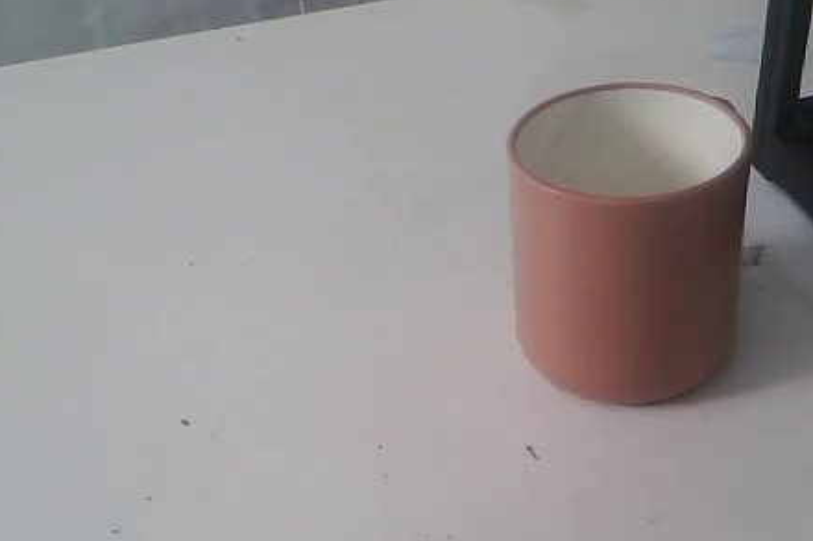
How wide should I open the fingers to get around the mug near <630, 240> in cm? about 7.7 centimeters
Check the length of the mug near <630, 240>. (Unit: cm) about 11.6 centimeters
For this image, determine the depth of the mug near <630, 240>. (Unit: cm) about 28.2 centimeters
